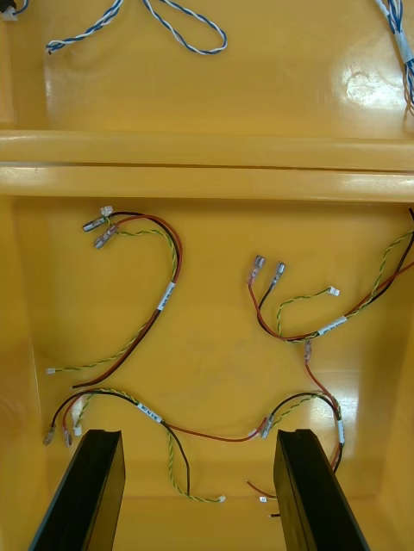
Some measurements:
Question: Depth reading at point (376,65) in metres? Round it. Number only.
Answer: 0.22

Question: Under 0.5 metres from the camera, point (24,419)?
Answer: yes

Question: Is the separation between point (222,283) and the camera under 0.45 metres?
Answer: yes

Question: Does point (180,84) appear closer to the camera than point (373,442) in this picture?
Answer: yes

